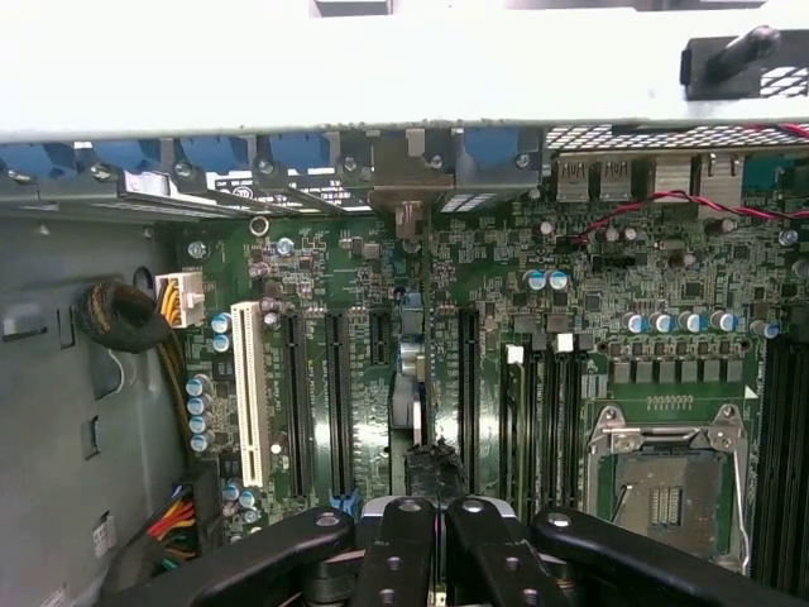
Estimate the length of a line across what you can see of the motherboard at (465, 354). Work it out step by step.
Real size ≈ 27.3 cm
Edges: (185, 338), (763, 373)
Size in pixels = sqrt((763 - 185)^2 + (373 - 338)^2) = 579 px
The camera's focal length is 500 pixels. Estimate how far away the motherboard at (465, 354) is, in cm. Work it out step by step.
Distance = focal length * real size / size in pixels = 500 * 27.3 / 579 = 23.6 cm
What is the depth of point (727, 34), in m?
0.075
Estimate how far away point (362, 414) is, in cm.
23.9
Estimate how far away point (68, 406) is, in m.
0.171
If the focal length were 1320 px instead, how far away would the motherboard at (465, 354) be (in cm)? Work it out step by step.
Distance = focal length * real size / size in pixels = 1320 * 27.3 / 579 = 62.2 cm
